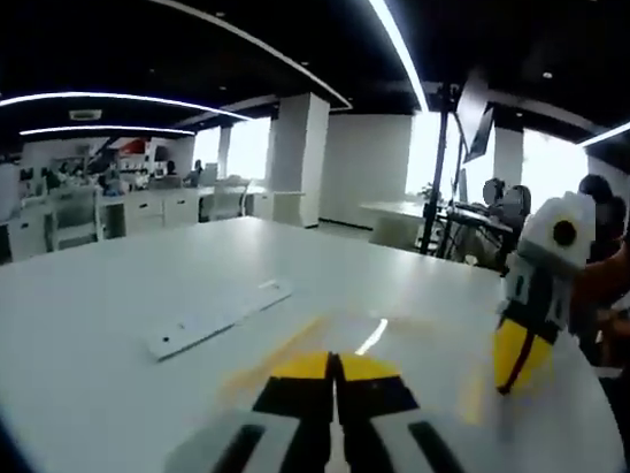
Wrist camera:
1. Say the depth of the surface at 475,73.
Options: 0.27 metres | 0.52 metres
0.52 metres
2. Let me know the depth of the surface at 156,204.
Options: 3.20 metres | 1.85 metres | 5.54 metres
1.85 metres
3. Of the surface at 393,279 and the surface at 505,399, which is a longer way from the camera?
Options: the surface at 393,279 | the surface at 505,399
the surface at 393,279
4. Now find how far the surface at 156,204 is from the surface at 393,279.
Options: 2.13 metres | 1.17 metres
2.13 metres
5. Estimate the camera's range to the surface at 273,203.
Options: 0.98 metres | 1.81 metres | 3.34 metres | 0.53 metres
3.34 metres
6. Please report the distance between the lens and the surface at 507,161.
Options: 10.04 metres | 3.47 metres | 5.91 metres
3.47 metres
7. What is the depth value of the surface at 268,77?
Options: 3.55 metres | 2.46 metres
3.55 metres
